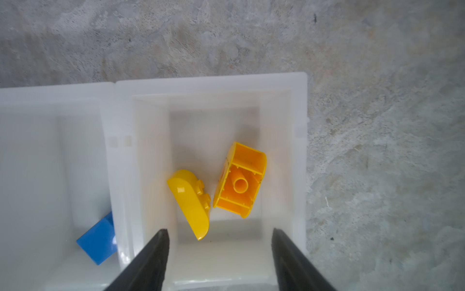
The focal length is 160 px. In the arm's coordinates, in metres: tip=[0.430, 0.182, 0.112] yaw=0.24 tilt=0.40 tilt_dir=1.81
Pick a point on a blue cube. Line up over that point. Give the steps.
Blue cube: at (97, 241)
Spot straight below the gripper: (219, 200)
Gap right in the picture ≈ -0.119 m
Gap up in the picture ≈ -0.042 m
Picture right, in the arm's axes = (cos(yaw), sin(yaw)) = (cos(0.24), sin(0.24)) = (0.971, 0.238)
Picture up, in the arm's axes = (-sin(yaw), cos(yaw)) = (-0.238, 0.971)
Move = gap right · picture right + gap up · picture up = -0.119 · (0.971, 0.238) + (-0.042) · (-0.238, 0.971) = (-0.106, -0.069) m
New position = tip + move = (0.430, 0.182) + (-0.106, -0.069) = (0.324, 0.113) m
Length of the move = √((-0.106)² + (-0.069)²) = 0.126 m
Lined up already (within 0.02 m)? 0.126 ≥ 0.02, so no
